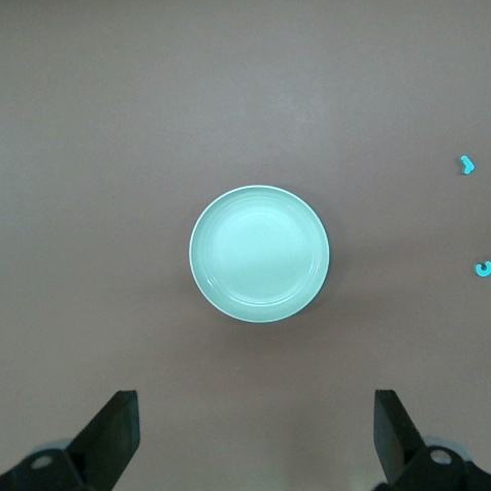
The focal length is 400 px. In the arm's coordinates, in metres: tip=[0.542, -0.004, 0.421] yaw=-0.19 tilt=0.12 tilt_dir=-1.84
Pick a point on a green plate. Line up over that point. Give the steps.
Green plate: at (260, 251)
Going straight down, the gripper lands at: (278, 231)
Offset right in the image ≈ -0.027 m
Offset up in the image ≈ -0.028 m
Image right, in the arm's axes = (cos(yaw), sin(yaw)) = (cos(-0.19), sin(-0.19)) = (0.982, -0.189)
Image up, in the arm's axes = (-sin(yaw), cos(yaw)) = (0.189, 0.982)
Move = offset right × image right + offset up × image up = -0.027 × (0.982, -0.189) + (-0.028) × (0.189, 0.982) = (-0.032, -0.022) m
New position = tip + move = (0.542, -0.004) + (-0.032, -0.022) = (0.510, -0.026) m
Distance to move = √((-0.032)² + (-0.022)²) = 0.039 m
Lined up already (within 0.02 m)? 0.039 ≥ 0.02, so no
